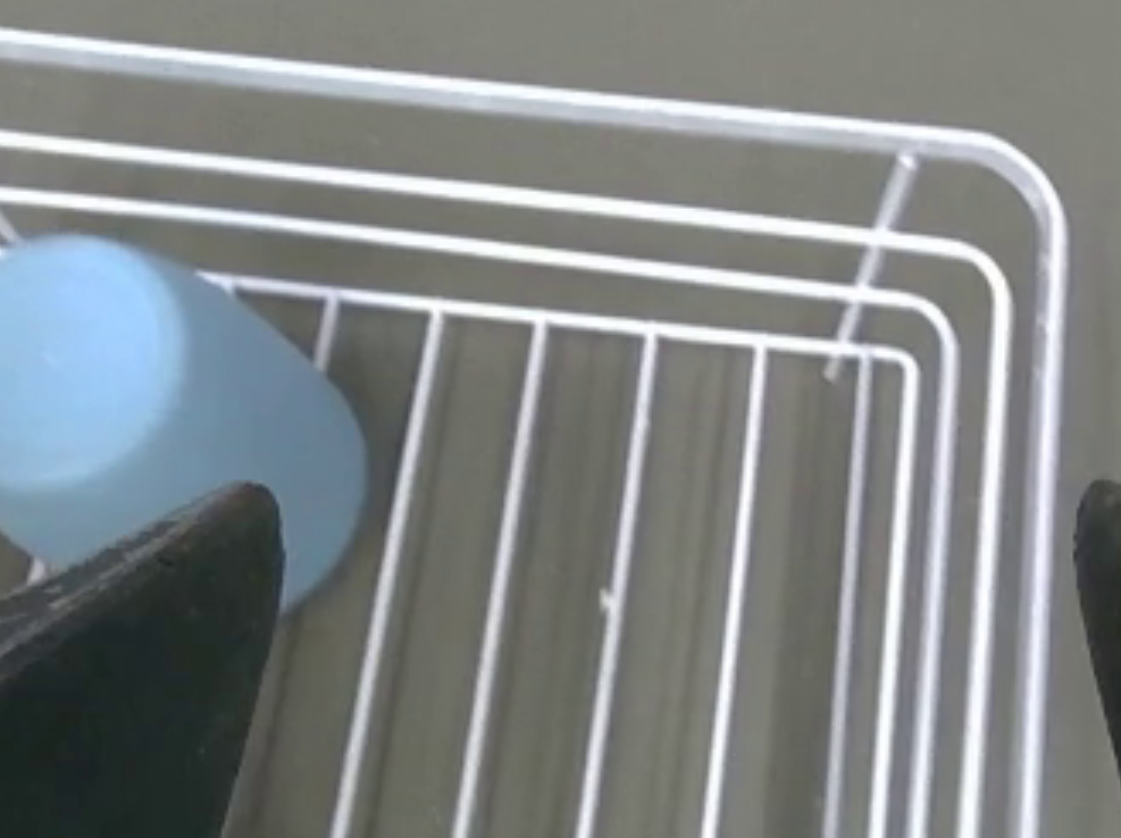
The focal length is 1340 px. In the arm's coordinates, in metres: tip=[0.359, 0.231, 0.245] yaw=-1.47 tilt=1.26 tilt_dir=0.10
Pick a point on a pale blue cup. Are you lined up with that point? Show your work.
Pale blue cup: pixel (100, 386)
Spot straight below the gripper: (675, 721)
Offset right in the picture ≈ -0.109 m
Offset up in the picture ≈ 0.046 m
Picture right, in the arm's axes = (cos(yaw), sin(yaw)) = (cos(-1.47), sin(-1.47)) = (0.101, -0.995)
Picture up, in the arm's axes = (-sin(yaw), cos(yaw)) = (0.995, 0.101)
Move = offset right × picture right + offset up × picture up = -0.109 × (0.101, -0.995) + 0.046 × (0.995, 0.101) = (0.035, 0.113) m
Goal = tip + move = (0.359, 0.231) + (0.035, 0.113) = (0.394, 0.344) m
Length of the move = √(0.035² + 0.113²) = 0.118 m
Lined up (within 0.02 m)? 0.118 ≥ 0.02, so no
